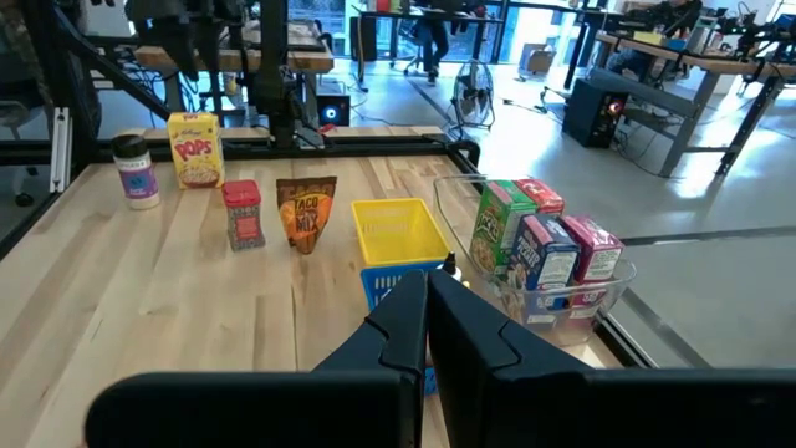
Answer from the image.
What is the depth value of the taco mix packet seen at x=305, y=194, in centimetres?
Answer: Roughly 54.6 cm.
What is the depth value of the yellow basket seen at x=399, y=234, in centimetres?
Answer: Roughly 63.2 cm.
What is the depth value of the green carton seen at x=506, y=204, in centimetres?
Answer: Roughly 49.6 cm.
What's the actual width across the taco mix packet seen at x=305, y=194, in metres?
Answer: Roughly 0.066 m.
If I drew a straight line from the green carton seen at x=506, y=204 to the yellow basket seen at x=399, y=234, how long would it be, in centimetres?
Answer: Roughly 19.2 cm.
